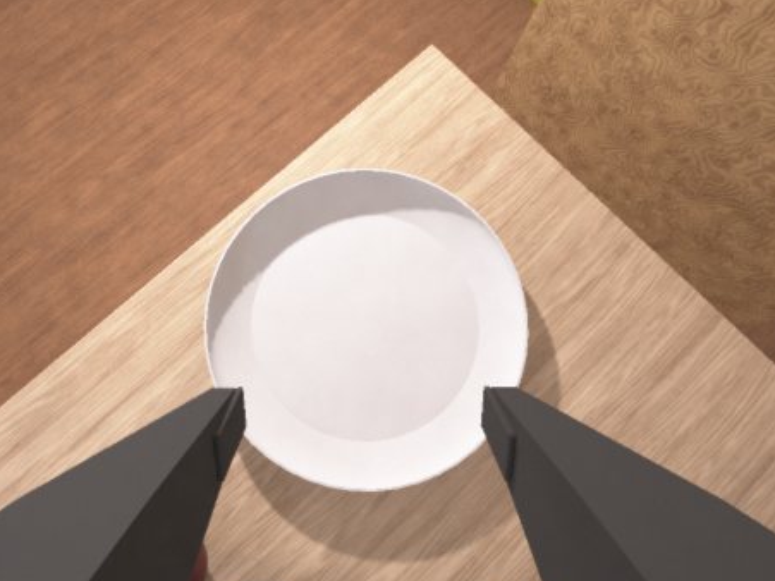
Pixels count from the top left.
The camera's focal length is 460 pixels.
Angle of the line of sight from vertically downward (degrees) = 12°
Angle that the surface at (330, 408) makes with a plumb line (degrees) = 90°
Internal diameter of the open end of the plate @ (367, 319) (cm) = 26.8 cm
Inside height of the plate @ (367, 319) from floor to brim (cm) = 2.3 cm
